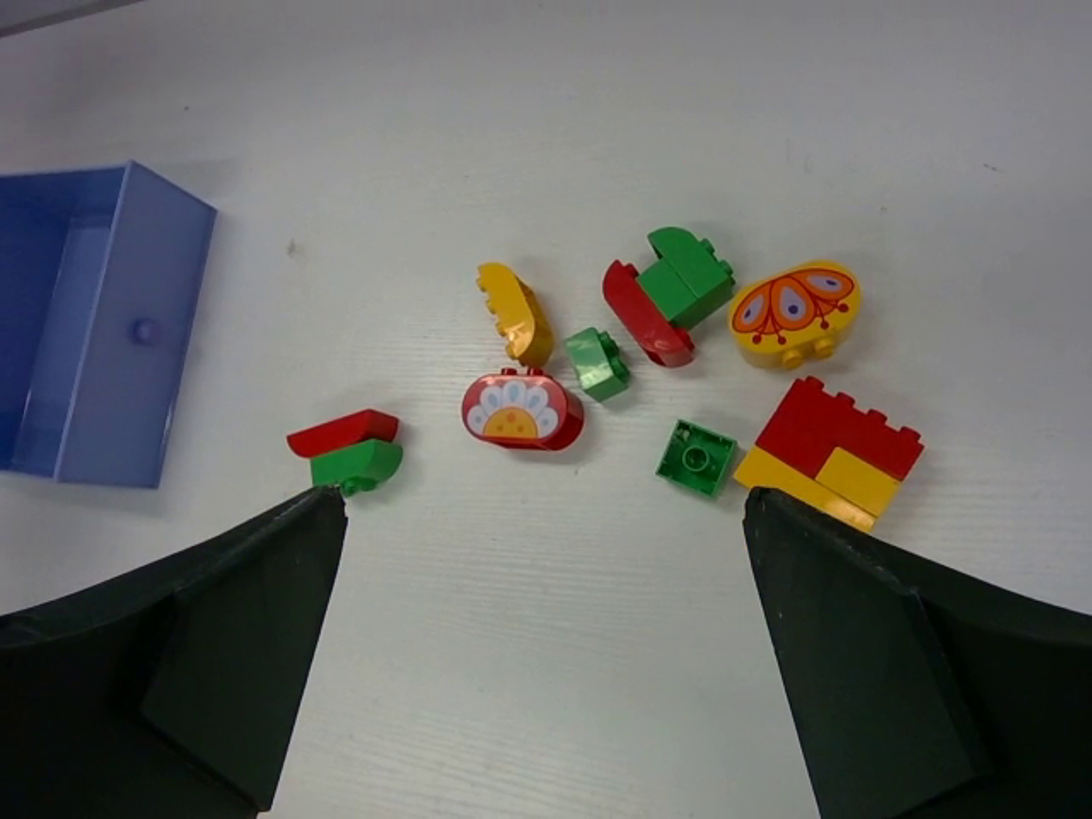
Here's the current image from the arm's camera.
If you walked around to the far side and faced the camera, would the small green brick near column 700, row 458 be on your left or right relative to the yellow brick near column 514, row 313?
Answer:
Left.
If the small green brick near column 700, row 458 had been mistakenly moved to exactly where the yellow brick near column 514, row 313 is, which way would it need to go back in the image, right or left?
Answer:
Right.
